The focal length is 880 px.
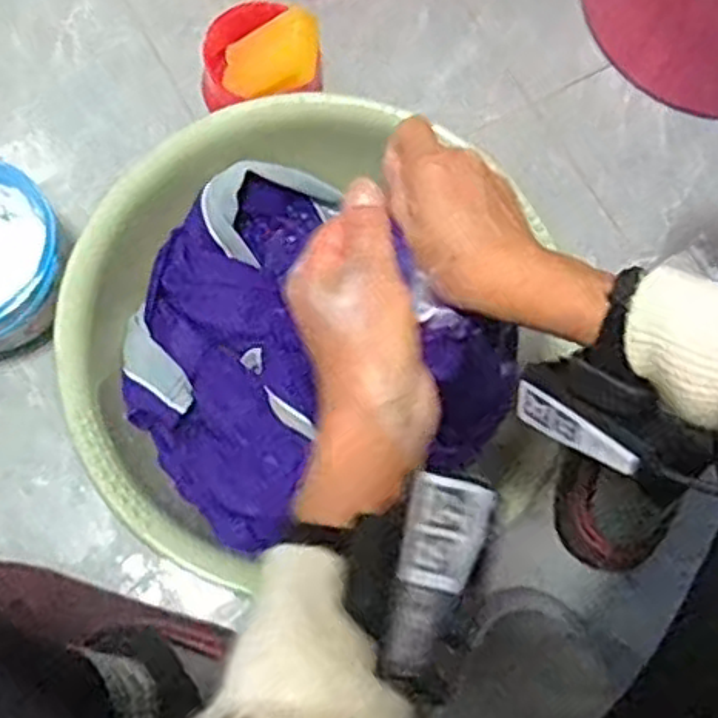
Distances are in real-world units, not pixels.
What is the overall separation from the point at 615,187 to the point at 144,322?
0.45 m

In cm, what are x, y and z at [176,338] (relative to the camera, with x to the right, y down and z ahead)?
(-14.0, -2.0, 68.5)

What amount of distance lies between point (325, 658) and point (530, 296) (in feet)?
0.59

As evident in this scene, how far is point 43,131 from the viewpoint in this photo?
0.77 meters

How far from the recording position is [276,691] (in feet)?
0.97

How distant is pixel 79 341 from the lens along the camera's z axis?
0.59m

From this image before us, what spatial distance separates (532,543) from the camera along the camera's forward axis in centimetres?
71.5

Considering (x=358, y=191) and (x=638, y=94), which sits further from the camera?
(x=638, y=94)

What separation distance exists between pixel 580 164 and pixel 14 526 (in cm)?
57.4

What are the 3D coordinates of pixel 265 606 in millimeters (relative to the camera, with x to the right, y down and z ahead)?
(-31, 82, 316)

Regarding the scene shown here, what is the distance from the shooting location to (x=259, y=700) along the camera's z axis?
29.7 centimetres

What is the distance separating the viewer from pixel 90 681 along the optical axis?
0.49 metres

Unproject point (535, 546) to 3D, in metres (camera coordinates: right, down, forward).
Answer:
(0.140, 0.142, 0.714)

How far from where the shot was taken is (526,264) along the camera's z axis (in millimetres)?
397

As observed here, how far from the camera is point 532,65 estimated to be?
0.83 meters

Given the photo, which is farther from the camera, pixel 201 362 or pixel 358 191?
pixel 201 362

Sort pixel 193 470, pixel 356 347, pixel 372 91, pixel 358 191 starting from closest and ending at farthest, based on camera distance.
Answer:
pixel 356 347, pixel 358 191, pixel 193 470, pixel 372 91

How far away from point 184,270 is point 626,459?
0.42m

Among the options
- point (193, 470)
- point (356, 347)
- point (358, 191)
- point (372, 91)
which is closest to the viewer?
point (356, 347)

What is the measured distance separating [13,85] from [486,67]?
44.4 centimetres

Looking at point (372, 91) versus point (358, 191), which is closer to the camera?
point (358, 191)

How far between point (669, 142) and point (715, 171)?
0.05 meters

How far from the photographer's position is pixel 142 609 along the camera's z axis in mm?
683
